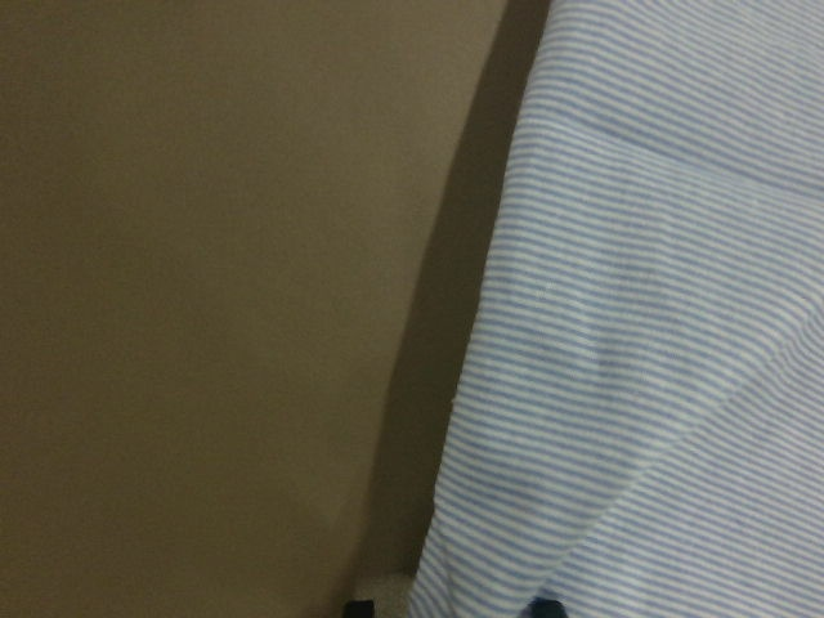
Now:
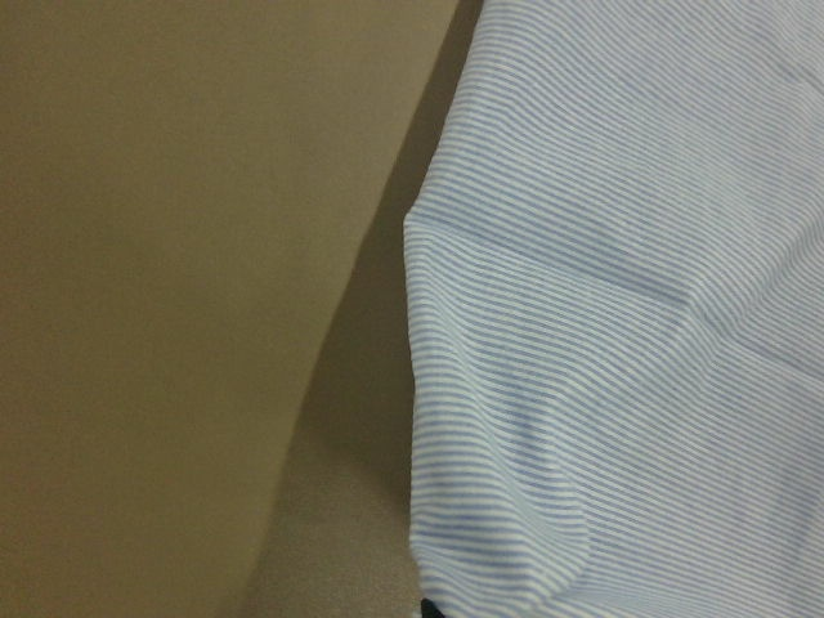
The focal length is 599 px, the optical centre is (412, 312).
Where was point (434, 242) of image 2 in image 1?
[551, 144]
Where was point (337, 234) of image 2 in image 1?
[426, 149]
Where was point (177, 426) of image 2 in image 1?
[251, 381]
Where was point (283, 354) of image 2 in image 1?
[370, 293]
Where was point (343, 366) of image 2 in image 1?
[440, 306]
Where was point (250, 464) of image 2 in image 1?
[338, 424]
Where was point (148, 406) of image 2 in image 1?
[217, 358]
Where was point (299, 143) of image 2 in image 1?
[376, 40]
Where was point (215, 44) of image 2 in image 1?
out of view
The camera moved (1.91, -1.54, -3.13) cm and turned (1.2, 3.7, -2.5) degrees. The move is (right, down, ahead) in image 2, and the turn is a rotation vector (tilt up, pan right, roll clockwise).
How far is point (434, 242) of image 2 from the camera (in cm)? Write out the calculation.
In image 1: (551, 144)
Lens distortion: small
With the camera's turn undone = (551, 144) rotated by (-1.2, -3.7, 2.5) degrees = (517, 165)
Shift in x = 517 - 434 = 83 px
Pixels from centre = 517 - 412 = 105 px
Depth = (focal length × move right - pixels from centre × move ahead) / shift = (599 × 1.91 - 105 × (-3.13)) / 83 = (1144.09 - (-328.65)) / 83 = 1472.74 / 83 = 17.7 cm
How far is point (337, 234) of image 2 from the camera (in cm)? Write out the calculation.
In image 1: (426, 149)
Lens distortion: small
With the camera's turn undone = (426, 149) rotated by (-1.2, -3.7, 2.5) degrees = (394, 162)
Shift in y = 162 - 234 = -72 px
Pixels from centre = 162 - 312 = -150 px
Depth = (focal length × move down - pixels from centre × move ahead) / shift = (599 × (-1.54) - (-150) × (-3.13)) / (-72) = (-922.46 - 469.5) / (-72) = -1391.96 / (-72) = 19.3 cm
